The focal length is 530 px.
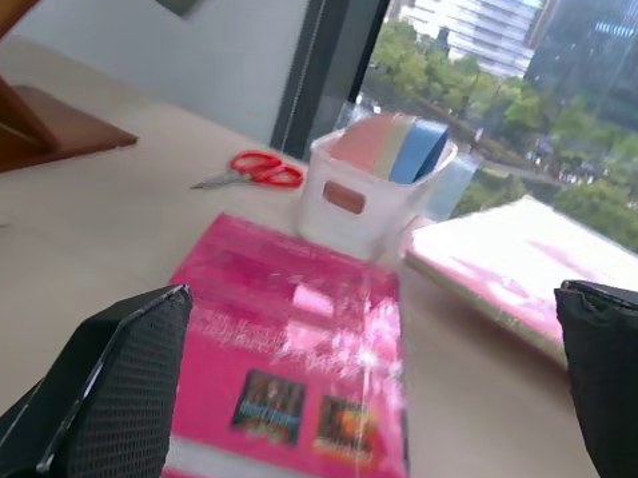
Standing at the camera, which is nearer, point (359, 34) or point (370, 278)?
point (370, 278)

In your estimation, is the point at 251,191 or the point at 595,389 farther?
the point at 251,191

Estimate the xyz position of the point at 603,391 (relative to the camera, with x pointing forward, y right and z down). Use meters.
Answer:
(0.083, 0.046, 0.025)

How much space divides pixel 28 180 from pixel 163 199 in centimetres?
9.9

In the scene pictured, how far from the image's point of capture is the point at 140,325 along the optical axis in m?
0.078

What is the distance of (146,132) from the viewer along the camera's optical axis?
22.07 inches

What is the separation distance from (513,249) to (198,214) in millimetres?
255

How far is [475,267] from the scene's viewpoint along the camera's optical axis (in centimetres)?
36.4

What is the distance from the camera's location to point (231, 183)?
1.650 ft

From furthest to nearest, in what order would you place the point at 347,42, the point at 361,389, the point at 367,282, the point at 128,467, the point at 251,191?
the point at 347,42 > the point at 251,191 > the point at 367,282 > the point at 361,389 > the point at 128,467

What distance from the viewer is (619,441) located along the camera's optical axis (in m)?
0.078

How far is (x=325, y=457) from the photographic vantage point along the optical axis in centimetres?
21.7

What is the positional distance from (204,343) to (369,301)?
0.408 feet

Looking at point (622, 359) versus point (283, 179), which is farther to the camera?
point (283, 179)

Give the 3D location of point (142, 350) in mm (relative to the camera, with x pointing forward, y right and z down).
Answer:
(78, -26, 17)

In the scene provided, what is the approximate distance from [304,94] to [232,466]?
2.257ft

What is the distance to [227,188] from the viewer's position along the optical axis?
0.488 m

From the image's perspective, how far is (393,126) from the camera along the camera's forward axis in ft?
1.446

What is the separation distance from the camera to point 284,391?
24.1cm

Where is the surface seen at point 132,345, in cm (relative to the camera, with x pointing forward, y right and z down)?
(7.5, -2.7, 1.5)

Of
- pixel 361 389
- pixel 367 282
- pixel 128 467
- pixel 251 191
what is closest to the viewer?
pixel 128 467

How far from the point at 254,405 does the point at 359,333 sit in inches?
3.57
